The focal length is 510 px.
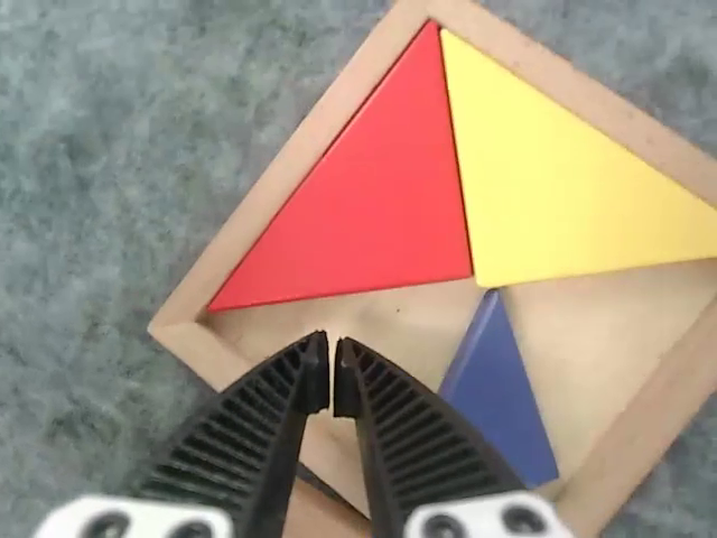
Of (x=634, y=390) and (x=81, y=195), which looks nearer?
(x=634, y=390)

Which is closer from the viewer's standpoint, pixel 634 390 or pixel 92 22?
pixel 634 390

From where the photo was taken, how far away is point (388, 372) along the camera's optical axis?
10.9 cm

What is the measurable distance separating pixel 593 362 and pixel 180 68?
147 millimetres

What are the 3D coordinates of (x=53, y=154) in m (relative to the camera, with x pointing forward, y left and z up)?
(0.162, 0.096, 0.035)

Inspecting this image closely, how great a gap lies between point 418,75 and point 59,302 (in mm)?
128

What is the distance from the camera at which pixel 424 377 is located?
14.2 centimetres

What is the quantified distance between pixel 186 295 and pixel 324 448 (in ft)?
0.189

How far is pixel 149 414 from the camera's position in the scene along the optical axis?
0.503ft

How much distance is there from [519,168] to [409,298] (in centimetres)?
4.5

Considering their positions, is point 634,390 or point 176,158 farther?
point 176,158

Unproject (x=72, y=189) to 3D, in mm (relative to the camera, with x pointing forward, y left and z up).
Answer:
(161, 89, 23)

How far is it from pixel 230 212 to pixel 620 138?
0.355ft

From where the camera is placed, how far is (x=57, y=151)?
6.39 inches

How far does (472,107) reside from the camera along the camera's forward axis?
0.444ft

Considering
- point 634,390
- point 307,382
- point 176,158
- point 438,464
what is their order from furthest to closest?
1. point 176,158
2. point 634,390
3. point 307,382
4. point 438,464

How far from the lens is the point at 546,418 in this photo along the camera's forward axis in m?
0.137

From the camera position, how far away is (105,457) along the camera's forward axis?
6.10 inches

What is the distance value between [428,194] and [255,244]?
5.0 centimetres

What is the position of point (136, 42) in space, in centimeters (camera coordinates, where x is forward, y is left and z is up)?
(16.1, 6.8, 6.9)

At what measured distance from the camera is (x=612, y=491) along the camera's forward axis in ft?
0.426

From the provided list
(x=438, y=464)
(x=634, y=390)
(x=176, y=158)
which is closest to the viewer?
(x=438, y=464)

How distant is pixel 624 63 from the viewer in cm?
14.0
